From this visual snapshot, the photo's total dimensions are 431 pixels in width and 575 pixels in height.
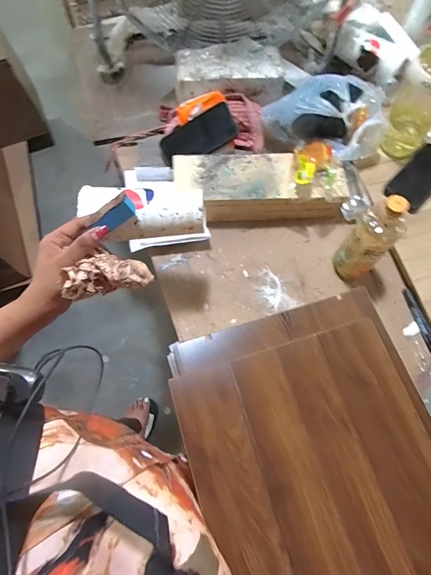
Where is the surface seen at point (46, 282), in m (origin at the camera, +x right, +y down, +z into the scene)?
(-0.206, -0.006, 0.409)

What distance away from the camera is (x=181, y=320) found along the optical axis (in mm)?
616

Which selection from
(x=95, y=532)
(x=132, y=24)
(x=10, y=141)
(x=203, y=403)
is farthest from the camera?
(x=10, y=141)

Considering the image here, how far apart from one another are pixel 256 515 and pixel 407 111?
783 mm

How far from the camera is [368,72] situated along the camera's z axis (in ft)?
2.476

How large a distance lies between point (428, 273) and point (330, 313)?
27.1 centimetres

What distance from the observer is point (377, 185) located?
0.712 meters

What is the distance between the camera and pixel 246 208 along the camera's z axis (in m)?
0.665

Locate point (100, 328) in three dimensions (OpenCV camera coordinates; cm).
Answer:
(-52.3, 18.7, 152.9)

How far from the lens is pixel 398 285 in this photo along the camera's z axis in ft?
2.169

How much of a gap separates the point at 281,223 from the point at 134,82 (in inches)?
21.43

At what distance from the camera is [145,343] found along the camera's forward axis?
4.984 feet

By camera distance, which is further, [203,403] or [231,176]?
[231,176]

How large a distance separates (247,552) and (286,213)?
22.15 inches

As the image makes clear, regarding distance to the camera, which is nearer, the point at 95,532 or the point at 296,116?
the point at 95,532

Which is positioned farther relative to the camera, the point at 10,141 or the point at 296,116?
the point at 10,141

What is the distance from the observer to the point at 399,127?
0.725 meters

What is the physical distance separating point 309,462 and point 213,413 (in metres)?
0.141

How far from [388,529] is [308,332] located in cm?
26.7

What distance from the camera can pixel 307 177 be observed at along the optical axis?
2.051ft

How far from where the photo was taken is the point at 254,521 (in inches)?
16.34

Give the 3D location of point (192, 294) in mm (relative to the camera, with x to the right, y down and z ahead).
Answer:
(-44, 13, 635)

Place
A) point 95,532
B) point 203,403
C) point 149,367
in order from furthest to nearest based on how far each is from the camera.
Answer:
point 149,367 > point 203,403 > point 95,532
